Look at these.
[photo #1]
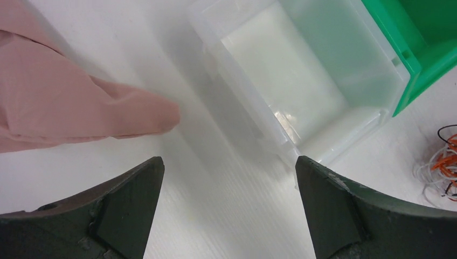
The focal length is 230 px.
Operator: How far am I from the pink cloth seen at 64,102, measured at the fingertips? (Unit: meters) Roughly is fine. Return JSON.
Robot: {"result_m": 0.14}
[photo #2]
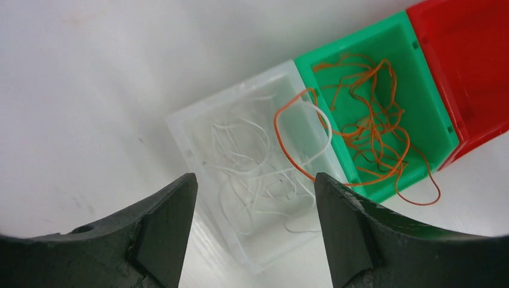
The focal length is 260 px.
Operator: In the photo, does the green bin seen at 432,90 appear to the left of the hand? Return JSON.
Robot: {"result": false}
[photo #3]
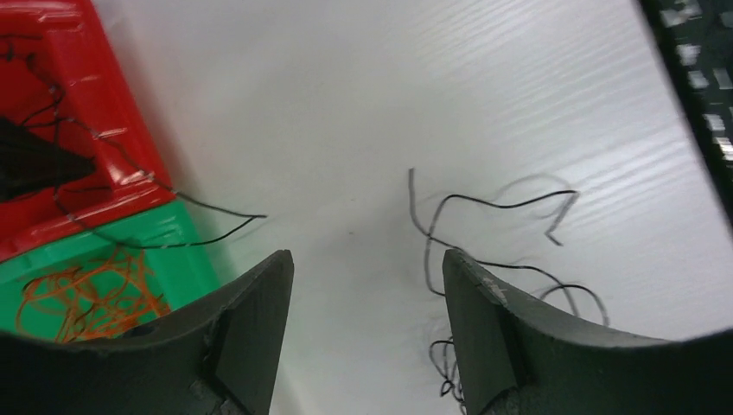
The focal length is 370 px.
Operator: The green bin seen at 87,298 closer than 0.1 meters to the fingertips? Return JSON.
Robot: {"result": false}
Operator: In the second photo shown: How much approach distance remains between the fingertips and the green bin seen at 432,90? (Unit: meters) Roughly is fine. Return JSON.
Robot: {"result_m": 0.11}
